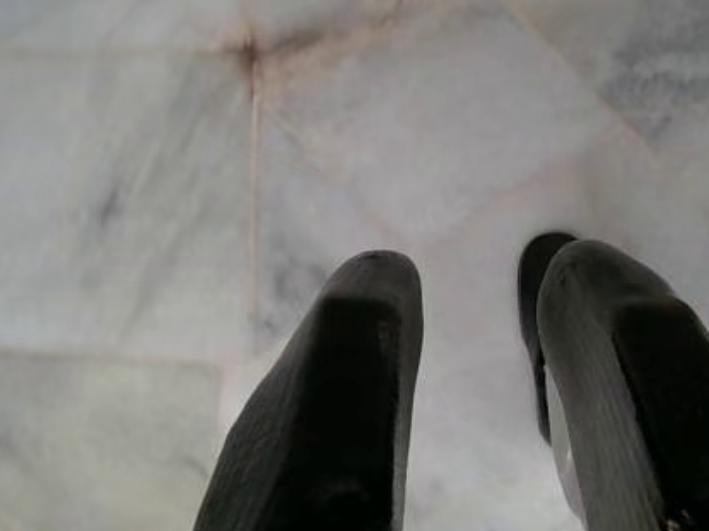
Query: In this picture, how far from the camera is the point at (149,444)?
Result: 78.1 centimetres
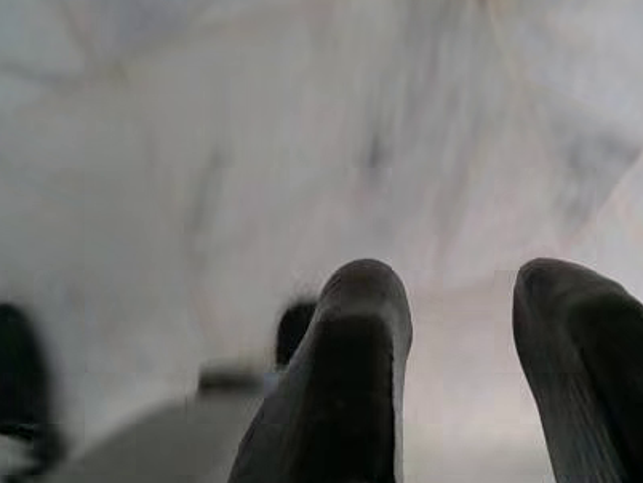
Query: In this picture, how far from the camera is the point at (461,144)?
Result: 66.3 centimetres
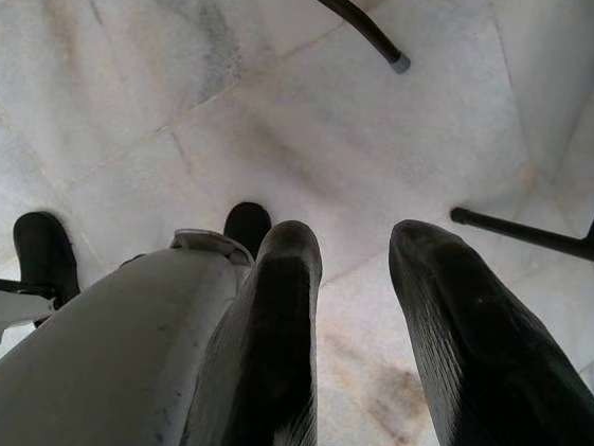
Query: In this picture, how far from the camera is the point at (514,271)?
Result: 66.6 centimetres
